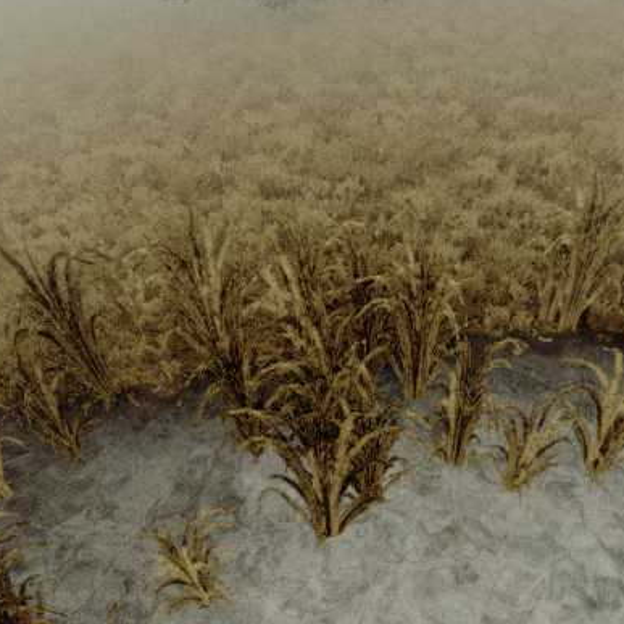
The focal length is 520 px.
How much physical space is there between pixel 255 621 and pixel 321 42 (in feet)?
49.8

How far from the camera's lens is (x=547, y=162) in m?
7.59

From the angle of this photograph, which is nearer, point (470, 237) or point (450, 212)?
point (470, 237)

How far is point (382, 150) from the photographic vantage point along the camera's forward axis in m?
9.08

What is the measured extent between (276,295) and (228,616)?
2420 mm

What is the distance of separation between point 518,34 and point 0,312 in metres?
13.8

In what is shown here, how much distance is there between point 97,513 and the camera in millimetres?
4497

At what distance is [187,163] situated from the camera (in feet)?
27.5

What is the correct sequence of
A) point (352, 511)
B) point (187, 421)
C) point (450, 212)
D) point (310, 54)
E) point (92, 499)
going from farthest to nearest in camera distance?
point (310, 54) → point (450, 212) → point (187, 421) → point (92, 499) → point (352, 511)

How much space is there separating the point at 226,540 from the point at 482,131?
877cm

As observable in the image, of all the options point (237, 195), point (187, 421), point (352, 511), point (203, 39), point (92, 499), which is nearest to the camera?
point (352, 511)

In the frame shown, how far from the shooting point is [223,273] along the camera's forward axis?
634 cm

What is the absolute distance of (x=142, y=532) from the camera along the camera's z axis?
4.32 metres

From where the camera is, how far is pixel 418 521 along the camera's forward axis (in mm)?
4163

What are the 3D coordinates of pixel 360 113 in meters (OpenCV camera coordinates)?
(1.01, -4.01, 10.44)

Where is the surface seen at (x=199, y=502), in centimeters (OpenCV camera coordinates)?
(-96, 164, 447)

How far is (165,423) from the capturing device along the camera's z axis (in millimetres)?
5150

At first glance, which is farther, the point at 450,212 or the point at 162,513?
the point at 450,212

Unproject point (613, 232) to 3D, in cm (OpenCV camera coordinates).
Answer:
(277, -72, 458)

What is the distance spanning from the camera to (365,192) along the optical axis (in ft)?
27.0

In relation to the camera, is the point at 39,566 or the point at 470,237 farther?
the point at 470,237

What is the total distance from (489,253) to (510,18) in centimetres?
1261

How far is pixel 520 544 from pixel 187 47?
17377 millimetres
